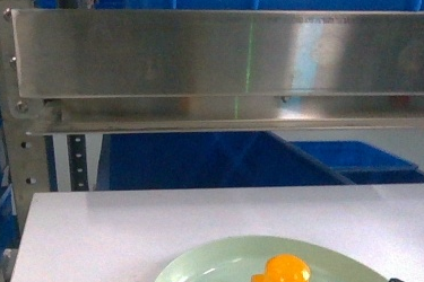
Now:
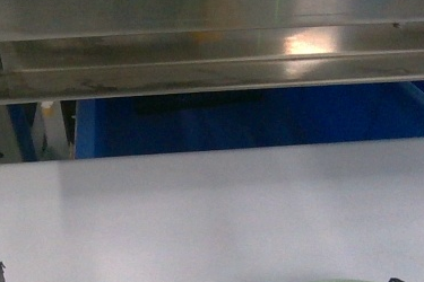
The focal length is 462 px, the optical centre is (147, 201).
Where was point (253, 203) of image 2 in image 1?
[212, 213]
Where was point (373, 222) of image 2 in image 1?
[290, 223]
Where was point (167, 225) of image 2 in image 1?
[156, 221]
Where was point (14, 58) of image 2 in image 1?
[68, 116]
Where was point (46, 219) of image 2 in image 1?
[77, 217]
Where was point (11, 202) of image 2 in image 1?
[55, 209]
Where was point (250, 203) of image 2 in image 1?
[210, 213]
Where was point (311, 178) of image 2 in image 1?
[251, 202]
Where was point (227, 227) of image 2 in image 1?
[194, 223]
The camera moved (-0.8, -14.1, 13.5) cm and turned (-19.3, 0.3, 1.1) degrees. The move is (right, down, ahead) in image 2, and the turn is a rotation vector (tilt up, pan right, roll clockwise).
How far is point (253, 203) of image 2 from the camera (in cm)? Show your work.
In image 1: (212, 213)
Lens distortion: small
With the camera's turn undone = (212, 213) rotated by (19.3, -0.3, -1.1) degrees = (211, 51)
Shift in y = 51 - 203 = -152 px
Pixels from centre = 51 - 201 = -150 px
Depth = (focal length * move down - pixels from centre * move ahead) / shift = (462 * (-14.1) - (-150) * 13.5) / (-152) = (-6514.2 - (-2025)) / (-152) = -4489.2 / (-152) = 29.5 cm
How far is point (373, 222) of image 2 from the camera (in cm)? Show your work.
In image 1: (290, 223)
Lens distortion: small
With the camera's turn undone = (290, 223) rotated by (19.3, -0.3, -1.1) degrees = (292, 61)
Shift in y = 61 - 222 = -161 px
Pixels from centre = 61 - 201 = -140 px
Depth = (focal length * move down - pixels from centre * move ahead) / shift = (462 * (-14.1) - (-140) * 13.5) / (-161) = (-6514.2 - (-1890)) / (-161) = -4624.2 / (-161) = 28.7 cm
